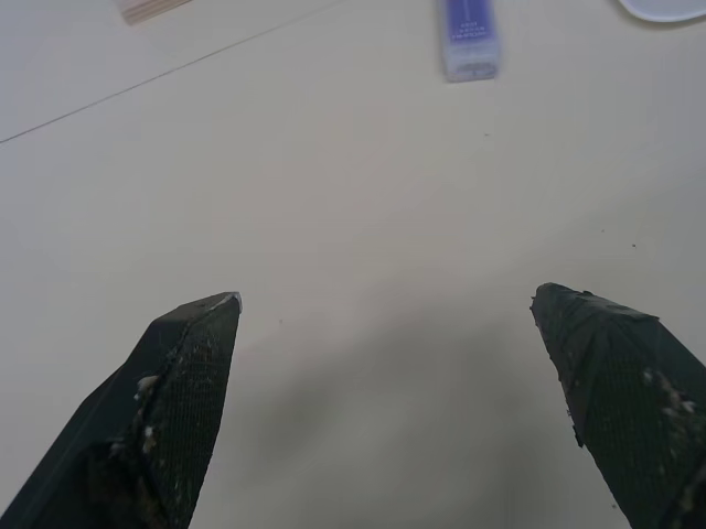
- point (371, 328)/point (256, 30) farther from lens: point (256, 30)
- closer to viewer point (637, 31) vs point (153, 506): point (153, 506)
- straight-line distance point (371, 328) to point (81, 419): 4.0 in
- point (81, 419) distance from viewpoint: 2.4 in
